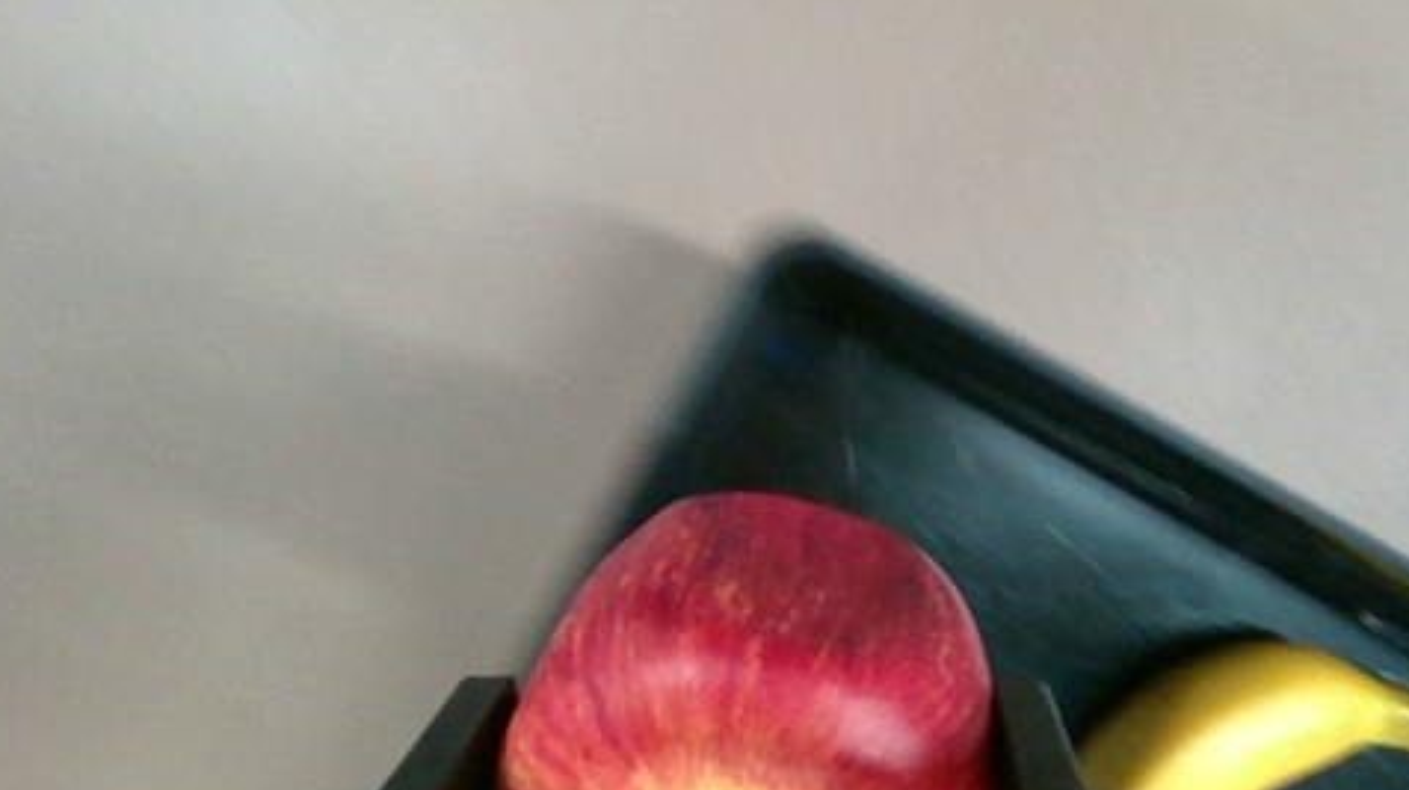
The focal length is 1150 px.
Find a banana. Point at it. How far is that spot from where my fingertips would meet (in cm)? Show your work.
Where the fingertips would meet: at (751, 771), depth ≈ 16.4 cm
Banana: at (1250, 717), depth ≈ 32.5 cm
Forward = object depth - fingertip depth = 32.5 - 16.4 = 16.1 cm
Right of the fingertips ≈ 13.2 cm
Down from the fingertips ≈ 4.6 cm
Distance = √(forward² + right² + down²) = √(16.1² + 13.2² + 4.6²) = 21.3 cm
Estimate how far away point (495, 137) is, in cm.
34.9
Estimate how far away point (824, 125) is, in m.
0.352
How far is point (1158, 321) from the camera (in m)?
0.357
